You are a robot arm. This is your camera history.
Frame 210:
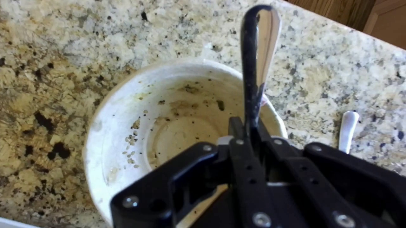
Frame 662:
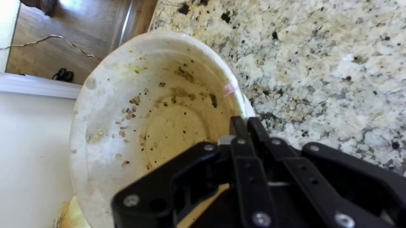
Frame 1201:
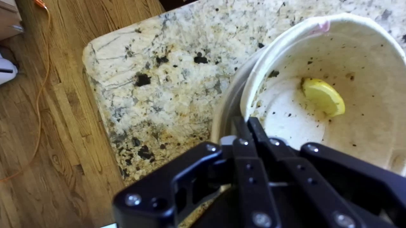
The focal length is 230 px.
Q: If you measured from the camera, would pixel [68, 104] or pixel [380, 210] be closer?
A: Pixel [380, 210] is closest.
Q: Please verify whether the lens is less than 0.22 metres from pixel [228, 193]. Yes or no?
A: yes
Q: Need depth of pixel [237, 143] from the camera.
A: Depth: 0.128 metres.
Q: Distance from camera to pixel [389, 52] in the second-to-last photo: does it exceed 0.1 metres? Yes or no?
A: yes
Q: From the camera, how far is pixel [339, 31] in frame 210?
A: Approximately 0.288 metres.
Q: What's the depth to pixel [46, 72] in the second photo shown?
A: 2.637 metres from the camera.
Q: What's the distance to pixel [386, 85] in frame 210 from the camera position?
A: Somewhere near 0.298 metres.
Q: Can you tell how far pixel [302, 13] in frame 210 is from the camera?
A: Looks like 0.285 metres.
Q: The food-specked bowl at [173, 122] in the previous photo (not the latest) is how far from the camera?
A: Close to 0.251 metres.
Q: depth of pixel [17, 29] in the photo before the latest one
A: The depth is 3.128 metres.
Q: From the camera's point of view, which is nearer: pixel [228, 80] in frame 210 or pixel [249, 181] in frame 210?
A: Pixel [249, 181] in frame 210 is nearer.
